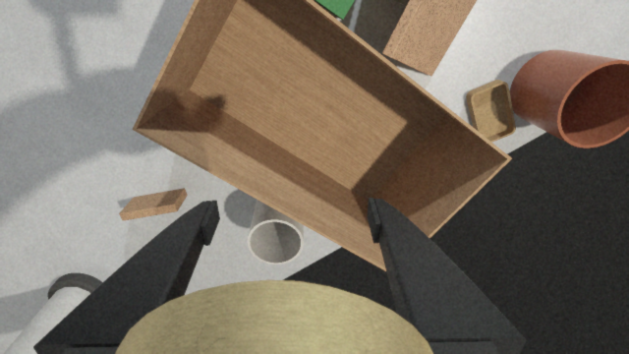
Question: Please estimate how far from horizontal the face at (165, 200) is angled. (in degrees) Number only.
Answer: 90

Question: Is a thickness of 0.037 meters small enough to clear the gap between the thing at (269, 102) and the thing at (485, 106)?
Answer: no

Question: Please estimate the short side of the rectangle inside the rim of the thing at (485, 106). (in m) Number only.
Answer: 0.041

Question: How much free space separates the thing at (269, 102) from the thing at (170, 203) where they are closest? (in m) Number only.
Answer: 0.129

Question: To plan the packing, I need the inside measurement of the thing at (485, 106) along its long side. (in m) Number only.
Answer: 0.069

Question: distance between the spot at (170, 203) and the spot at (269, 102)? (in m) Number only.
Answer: 0.187

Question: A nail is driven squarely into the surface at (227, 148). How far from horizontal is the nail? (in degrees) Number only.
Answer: 0

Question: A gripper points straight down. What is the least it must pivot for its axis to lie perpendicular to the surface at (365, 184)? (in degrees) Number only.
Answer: 0

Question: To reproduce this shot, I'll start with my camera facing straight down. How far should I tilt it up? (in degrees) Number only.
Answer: 27

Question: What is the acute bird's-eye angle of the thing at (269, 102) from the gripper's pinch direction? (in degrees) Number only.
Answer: 36

